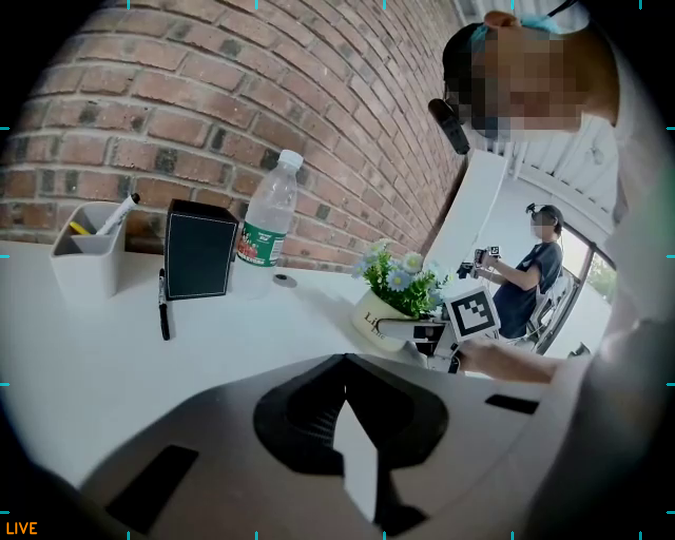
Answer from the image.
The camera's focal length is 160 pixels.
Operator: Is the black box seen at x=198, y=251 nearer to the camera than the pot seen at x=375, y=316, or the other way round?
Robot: black box
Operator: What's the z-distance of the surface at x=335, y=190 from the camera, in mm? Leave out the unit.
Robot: 416
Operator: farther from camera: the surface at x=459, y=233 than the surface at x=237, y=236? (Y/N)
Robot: Y
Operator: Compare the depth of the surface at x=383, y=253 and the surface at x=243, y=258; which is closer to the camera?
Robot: surface at x=243, y=258
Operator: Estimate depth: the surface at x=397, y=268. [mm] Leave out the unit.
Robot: 244
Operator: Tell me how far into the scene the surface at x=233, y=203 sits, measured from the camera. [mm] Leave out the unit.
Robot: 274
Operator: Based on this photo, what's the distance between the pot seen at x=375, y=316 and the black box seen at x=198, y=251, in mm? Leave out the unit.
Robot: 278
